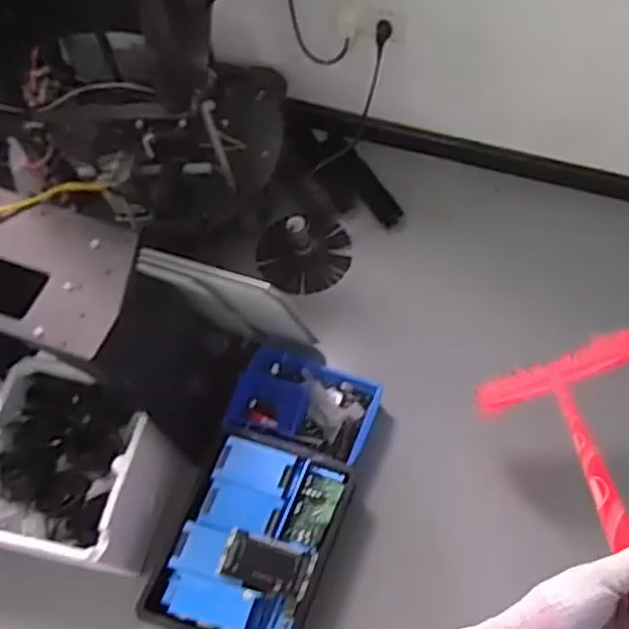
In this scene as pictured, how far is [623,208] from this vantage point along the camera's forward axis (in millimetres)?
1730

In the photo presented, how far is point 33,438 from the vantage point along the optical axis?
4.432 feet

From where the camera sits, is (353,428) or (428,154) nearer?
(353,428)

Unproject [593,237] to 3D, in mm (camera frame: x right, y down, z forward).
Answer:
(778, -212, 1776)

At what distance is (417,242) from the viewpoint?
1716 mm

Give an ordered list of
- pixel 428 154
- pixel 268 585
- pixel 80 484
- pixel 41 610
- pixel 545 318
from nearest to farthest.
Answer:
1. pixel 268 585
2. pixel 80 484
3. pixel 41 610
4. pixel 428 154
5. pixel 545 318

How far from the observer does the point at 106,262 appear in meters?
1.096

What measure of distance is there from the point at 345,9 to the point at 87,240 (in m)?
0.782

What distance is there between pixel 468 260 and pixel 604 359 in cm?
72.0

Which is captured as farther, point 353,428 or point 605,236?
point 605,236

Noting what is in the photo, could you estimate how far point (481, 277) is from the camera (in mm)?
1819

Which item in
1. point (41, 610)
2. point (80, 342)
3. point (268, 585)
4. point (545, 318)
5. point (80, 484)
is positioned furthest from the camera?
point (545, 318)

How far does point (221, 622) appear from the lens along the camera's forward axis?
114.0 cm

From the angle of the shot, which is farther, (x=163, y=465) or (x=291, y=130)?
(x=291, y=130)

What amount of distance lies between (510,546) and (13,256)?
989mm

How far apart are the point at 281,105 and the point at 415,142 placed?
1.137ft

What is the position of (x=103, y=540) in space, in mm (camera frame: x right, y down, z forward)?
(-373, 414, 1204)

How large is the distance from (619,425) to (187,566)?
1353mm

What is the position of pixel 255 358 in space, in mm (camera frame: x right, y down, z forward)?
(-119, 106, 1467)

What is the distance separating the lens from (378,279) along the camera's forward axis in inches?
66.33

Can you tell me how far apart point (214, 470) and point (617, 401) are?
1.257 m

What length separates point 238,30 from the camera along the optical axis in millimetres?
1606

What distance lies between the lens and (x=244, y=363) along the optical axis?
1.468 m
